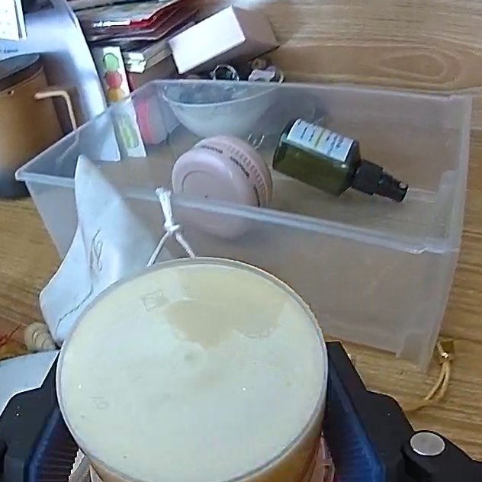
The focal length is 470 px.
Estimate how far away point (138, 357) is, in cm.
9.0
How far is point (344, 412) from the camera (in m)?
0.084
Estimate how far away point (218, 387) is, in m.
0.084
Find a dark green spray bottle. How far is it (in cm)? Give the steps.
Location: (330, 160)
Opposite edges: (331, 194), (354, 139)
Apparent span = √((354 - 331)² + (194 - 139)²) = 60 px
True span ≈ 4.0 cm
Distance from the camera = focal length × true span / apparent span = 470 × 4.0 / 60 = 31.3 cm
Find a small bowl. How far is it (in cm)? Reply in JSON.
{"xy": [220, 110], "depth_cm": 37.1}
